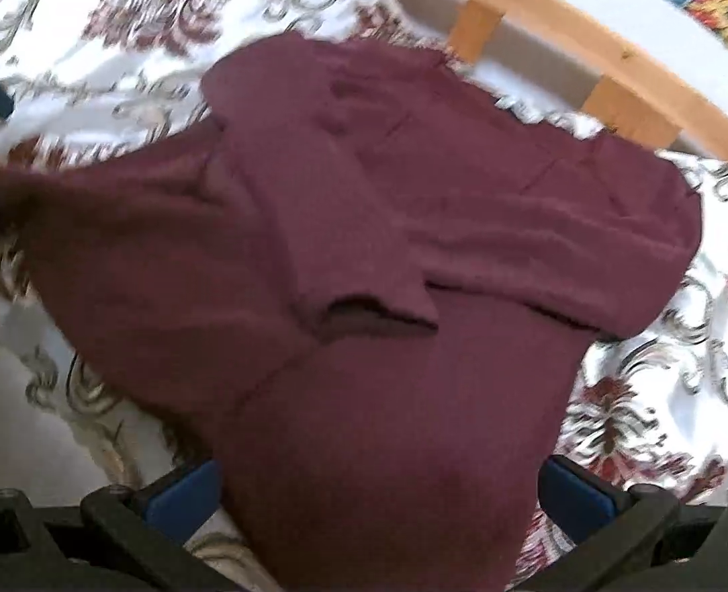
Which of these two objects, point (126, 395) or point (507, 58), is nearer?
point (126, 395)

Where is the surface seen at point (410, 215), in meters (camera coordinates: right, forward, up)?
(0.034, 0.363, 0.060)

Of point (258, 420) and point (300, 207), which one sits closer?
point (258, 420)

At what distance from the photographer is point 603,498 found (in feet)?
0.29

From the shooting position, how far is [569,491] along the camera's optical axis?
0.10m

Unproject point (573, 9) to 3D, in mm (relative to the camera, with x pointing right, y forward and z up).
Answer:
(248, 493, 353)

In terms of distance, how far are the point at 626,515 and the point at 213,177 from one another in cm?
29.9

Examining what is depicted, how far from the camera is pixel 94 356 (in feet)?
0.70

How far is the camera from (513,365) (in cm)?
28.5

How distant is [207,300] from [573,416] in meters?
0.22

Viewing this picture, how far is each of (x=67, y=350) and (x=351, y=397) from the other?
148 millimetres

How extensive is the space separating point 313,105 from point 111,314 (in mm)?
265

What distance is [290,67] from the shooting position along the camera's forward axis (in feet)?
1.43

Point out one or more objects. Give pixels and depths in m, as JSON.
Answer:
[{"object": "pale wooden headboard", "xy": [515, 2], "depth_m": 0.517}]

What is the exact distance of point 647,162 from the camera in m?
0.43

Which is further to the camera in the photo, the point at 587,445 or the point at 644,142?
the point at 644,142

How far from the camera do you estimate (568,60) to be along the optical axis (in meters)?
0.54

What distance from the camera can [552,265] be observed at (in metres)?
0.34
